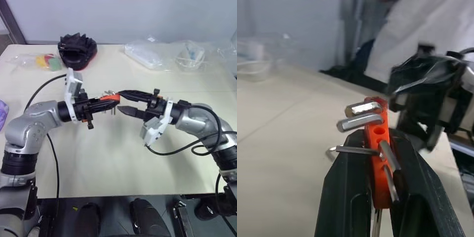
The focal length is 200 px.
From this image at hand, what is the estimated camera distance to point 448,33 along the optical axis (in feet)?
1.840

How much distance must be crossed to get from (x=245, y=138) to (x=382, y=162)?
312 millimetres

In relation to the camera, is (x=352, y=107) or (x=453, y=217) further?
(x=352, y=107)

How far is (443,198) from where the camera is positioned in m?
0.060

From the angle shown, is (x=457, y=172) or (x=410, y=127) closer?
(x=410, y=127)

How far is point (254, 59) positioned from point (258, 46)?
0.131 feet

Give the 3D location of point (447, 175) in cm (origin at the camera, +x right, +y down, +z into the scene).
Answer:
(17.9, 11.0, 37.7)

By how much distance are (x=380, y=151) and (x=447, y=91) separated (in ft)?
0.337

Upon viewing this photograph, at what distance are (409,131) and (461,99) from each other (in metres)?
0.050

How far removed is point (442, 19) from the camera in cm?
55.6

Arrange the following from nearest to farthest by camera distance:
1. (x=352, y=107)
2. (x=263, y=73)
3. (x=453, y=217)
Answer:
1. (x=453, y=217)
2. (x=352, y=107)
3. (x=263, y=73)

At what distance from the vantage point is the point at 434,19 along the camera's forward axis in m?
0.562

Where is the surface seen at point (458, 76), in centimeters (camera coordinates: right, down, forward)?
(7.7, -3.1, 14.5)

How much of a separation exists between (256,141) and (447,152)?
1.319 feet

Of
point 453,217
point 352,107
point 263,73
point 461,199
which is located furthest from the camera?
point 263,73

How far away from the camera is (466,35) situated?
1.812 ft

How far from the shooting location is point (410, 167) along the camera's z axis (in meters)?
0.066

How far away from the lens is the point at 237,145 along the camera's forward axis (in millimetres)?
299

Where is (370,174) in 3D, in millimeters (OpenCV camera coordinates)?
(5, 20, 68)

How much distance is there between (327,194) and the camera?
6.0cm

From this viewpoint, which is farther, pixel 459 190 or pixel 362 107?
pixel 459 190

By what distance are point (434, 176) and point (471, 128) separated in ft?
0.359

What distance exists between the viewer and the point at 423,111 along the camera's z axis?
164 millimetres
